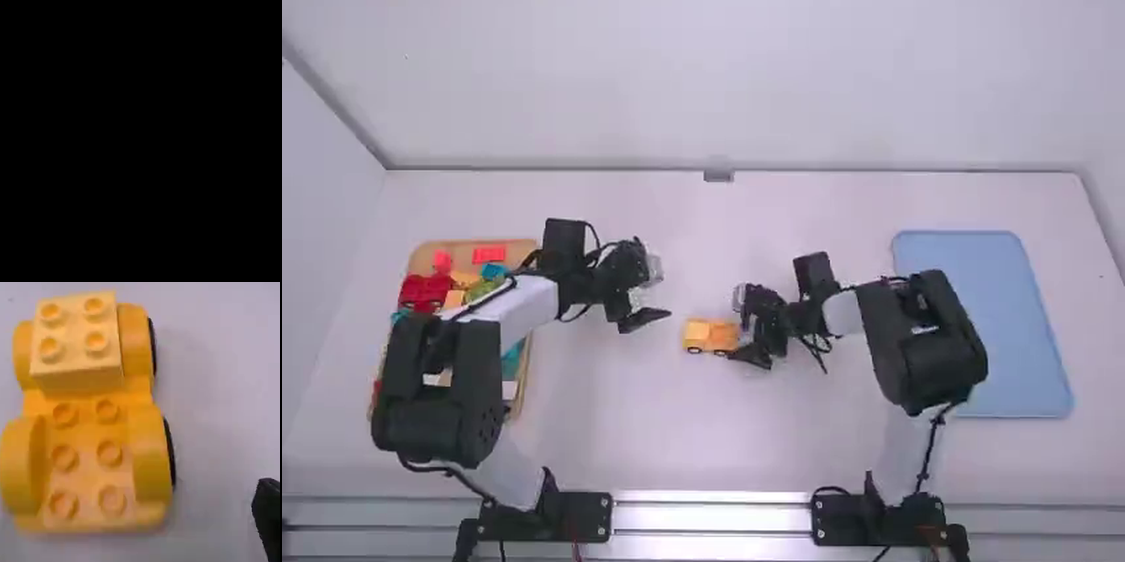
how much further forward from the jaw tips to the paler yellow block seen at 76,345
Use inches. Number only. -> 1.2
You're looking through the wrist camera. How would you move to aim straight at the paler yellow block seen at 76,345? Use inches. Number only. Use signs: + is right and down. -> [-0.6, -1.6]
